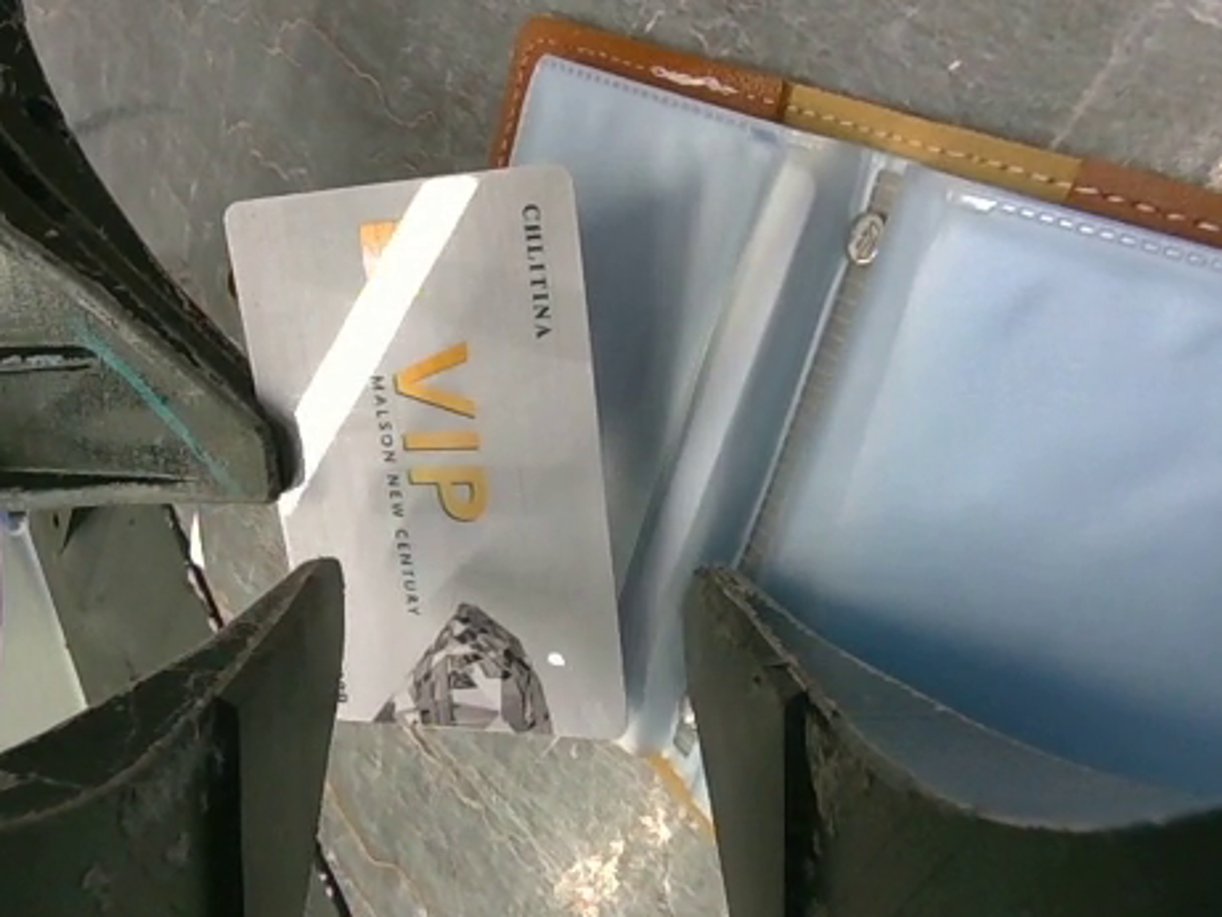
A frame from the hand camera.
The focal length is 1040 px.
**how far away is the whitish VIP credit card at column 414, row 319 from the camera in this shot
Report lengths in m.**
approx. 0.149 m

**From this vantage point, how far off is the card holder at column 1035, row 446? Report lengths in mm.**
approx. 114 mm

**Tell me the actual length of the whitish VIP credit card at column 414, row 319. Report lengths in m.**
approx. 0.084 m

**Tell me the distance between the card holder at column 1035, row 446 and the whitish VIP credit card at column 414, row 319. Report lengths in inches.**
approx. 3.2 in

